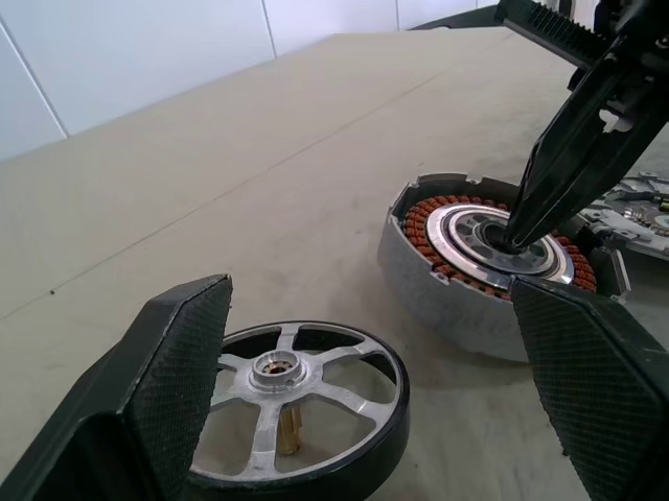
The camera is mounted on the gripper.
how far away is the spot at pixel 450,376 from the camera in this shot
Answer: Seen from the camera, the spot at pixel 450,376 lies at a depth of 0.149 m.
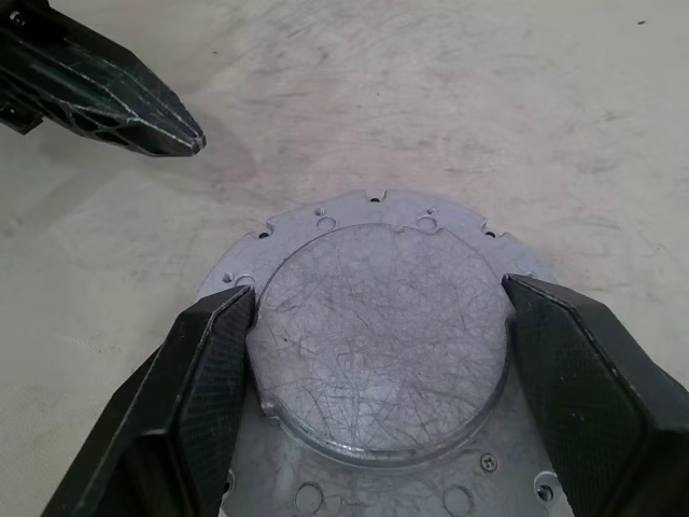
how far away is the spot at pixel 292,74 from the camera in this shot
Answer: Seen from the camera, the spot at pixel 292,74 lies at a depth of 0.191 m.
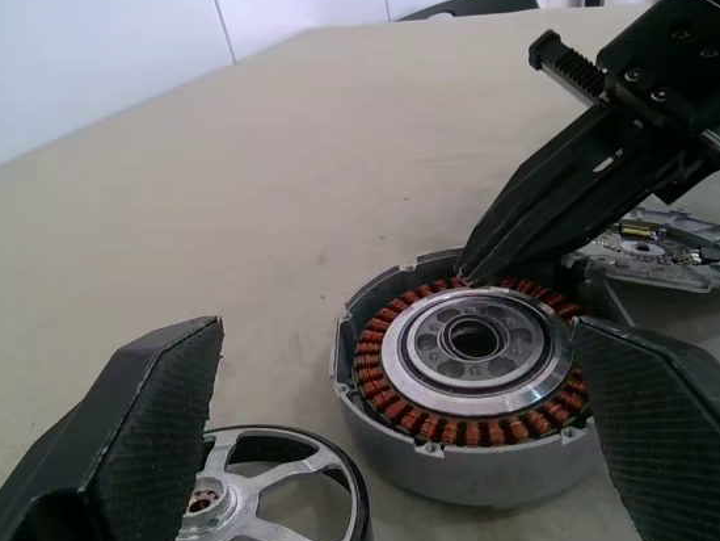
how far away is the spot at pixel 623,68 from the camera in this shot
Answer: Seen from the camera, the spot at pixel 623,68 lies at a depth of 0.156 m.
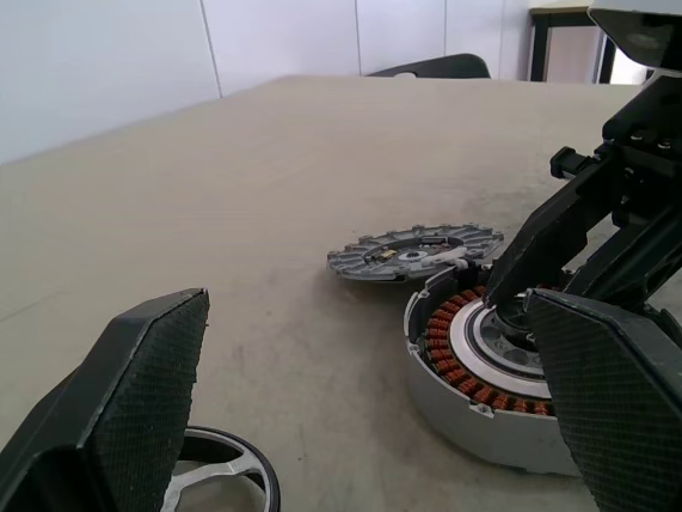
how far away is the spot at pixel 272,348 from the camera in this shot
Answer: Seen from the camera, the spot at pixel 272,348 lies at a depth of 0.230 m.
